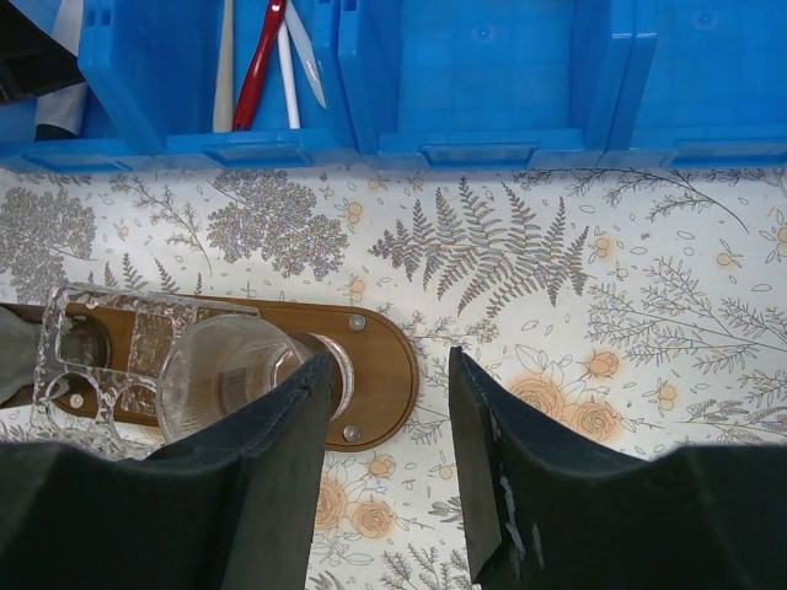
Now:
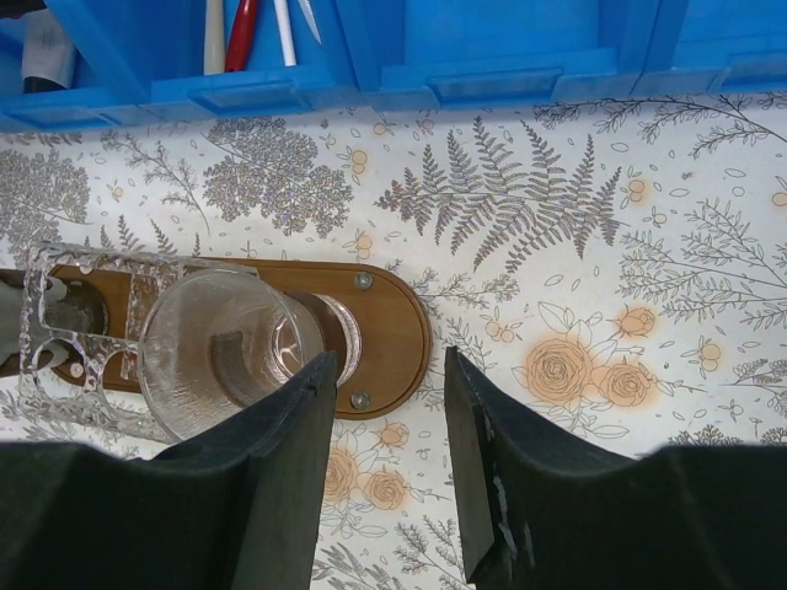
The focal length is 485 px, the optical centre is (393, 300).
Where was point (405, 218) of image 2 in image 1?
[395, 265]
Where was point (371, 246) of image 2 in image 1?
[364, 290]
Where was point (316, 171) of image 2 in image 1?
[314, 219]
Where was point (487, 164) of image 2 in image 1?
[471, 219]
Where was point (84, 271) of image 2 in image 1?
[89, 306]
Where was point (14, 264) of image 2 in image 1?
[16, 297]
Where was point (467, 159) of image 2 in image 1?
[453, 214]
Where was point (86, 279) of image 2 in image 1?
[91, 314]
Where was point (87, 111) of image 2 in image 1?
[103, 158]
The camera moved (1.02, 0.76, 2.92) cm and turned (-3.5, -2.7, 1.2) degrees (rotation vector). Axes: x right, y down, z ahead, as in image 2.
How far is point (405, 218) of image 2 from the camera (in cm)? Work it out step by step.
In image 1: (395, 265)
Lens distortion: small
With the camera's turn undone = (395, 265) rotated by (3.5, 2.7, -1.2) degrees = (417, 235)
Disparity in y = 235 - 218 = 17 px
Pixels from centre = 235 - 300 = -65 px
Depth = (focal length * move down - pixels from centre * move ahead) / disparity = (485 * 0.76 - (-65) * 2.92) / 17 = (368.6 - (-189.8)) / 17 = 558.4 / 17 = 32.8 cm
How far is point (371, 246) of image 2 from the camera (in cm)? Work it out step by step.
In image 1: (364, 290)
Lens distortion: small
With the camera's turn undone = (364, 290) rotated by (3.5, 2.7, -1.2) degrees = (386, 261)
Disparity in x = 386 - 371 = 15 px
Pixels from centre = 386 - 393 = -7 px
Depth = (focal length * move right - pixels from centre * move ahead) / disparity = (485 * 1.02 - (-7) * 2.92) / 15 = (494.7 - (-20.44)) / 15 = 515.14 / 15 = 34.3 cm
